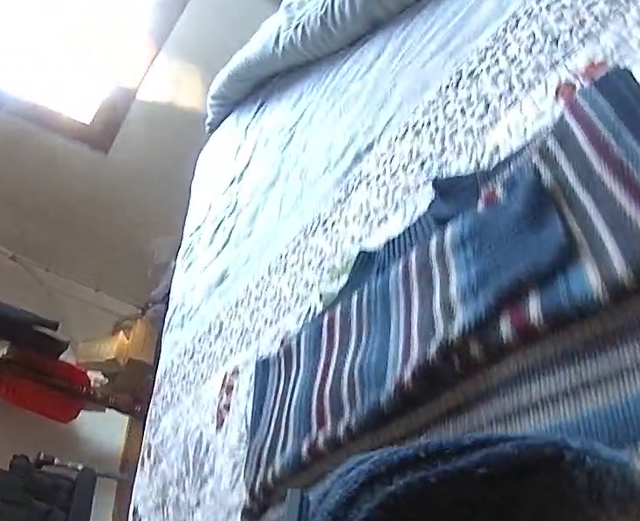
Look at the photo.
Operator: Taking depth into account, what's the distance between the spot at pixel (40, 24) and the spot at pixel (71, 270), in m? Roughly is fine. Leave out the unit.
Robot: 1.4
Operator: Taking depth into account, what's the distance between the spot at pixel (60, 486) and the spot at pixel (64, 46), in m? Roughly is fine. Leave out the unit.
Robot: 1.8
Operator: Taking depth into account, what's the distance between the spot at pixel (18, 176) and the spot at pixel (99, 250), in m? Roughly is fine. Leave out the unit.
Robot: 0.6
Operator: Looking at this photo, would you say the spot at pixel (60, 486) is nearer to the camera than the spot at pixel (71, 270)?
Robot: yes
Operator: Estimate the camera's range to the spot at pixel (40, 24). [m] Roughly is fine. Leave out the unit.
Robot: 1.9
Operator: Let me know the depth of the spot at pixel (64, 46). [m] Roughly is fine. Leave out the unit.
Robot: 2.0
